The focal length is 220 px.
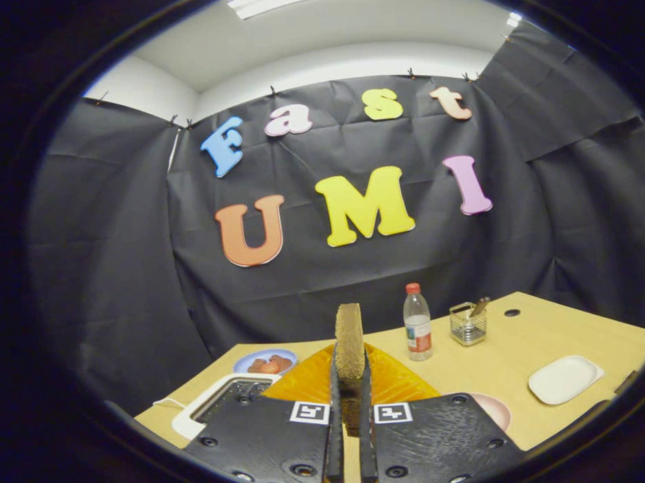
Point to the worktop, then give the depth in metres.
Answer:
(504, 351), 0.311 metres

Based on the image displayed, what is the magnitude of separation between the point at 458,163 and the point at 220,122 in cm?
123.7

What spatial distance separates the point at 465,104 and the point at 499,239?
2.785 feet

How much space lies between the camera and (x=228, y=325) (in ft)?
2.882

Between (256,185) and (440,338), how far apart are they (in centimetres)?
95.7

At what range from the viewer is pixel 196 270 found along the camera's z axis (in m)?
0.851

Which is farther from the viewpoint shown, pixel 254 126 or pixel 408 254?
pixel 254 126

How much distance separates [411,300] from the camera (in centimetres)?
44.8

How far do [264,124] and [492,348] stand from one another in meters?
1.322

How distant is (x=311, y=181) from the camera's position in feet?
2.916

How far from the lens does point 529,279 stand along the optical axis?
680 mm

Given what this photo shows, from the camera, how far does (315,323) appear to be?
834 mm

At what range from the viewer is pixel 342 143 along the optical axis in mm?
881

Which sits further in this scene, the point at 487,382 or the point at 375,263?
the point at 375,263

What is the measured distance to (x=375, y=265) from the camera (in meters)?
0.828

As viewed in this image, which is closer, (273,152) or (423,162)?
(423,162)

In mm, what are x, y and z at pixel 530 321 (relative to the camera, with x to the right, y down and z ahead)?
(565, 262, 366)

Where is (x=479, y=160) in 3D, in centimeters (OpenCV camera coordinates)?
(69.2, -43.8, 75.8)
